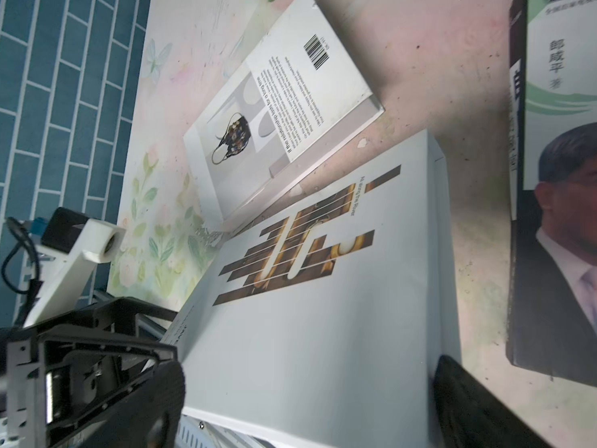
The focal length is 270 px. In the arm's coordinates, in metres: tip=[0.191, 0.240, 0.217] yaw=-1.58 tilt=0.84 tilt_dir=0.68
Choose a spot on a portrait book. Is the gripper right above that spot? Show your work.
Portrait book: pixel (588, 237)
Where the gripper would land: (336, 353)
Offset right in the picture ~ 0.111 m
Offset up in the picture ~ 0.050 m
Picture right, in the arm's axes = (cos(yaw), sin(yaw)) = (cos(-1.58), sin(-1.58)) = (-0.009, -1.000)
Picture up, in the arm's axes = (-sin(yaw), cos(yaw)) = (1.000, -0.009)
Move = offset right * picture right + offset up * picture up = 0.111 * (-0.009, -1.000) + 0.050 * (1.000, -0.009) = (0.049, -0.111) m
New position = tip + move = (0.191, 0.240) + (0.049, -0.111) = (0.240, 0.129) m
Length of the move = sqrt(0.049**2 + (-0.111)**2) = 0.121 m
Lined up (within 0.02 m)? 0.121 >= 0.02, so no
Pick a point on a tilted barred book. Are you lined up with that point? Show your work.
Tilted barred book: pixel (307, 361)
Where the gripper would land: (336, 353)
Offset right in the picture ~ -0.016 m
Offset up in the picture ~ -0.006 m
Picture right, in the arm's axes = (cos(yaw), sin(yaw)) = (cos(-1.58), sin(-1.58)) = (-0.009, -1.000)
Picture up, in the arm's axes = (-sin(yaw), cos(yaw)) = (1.000, -0.009)
Move = offset right * picture right + offset up * picture up = -0.016 * (-0.009, -1.000) + (-0.006) * (1.000, -0.009) = (-0.006, 0.016) m
New position = tip + move = (0.191, 0.240) + (-0.006, 0.016) = (0.185, 0.256) m
Length of the move = sqrt((-0.006)**2 + 0.016**2) = 0.017 m
Lined up (within 0.02 m)? 0.017 < 0.02, so yes
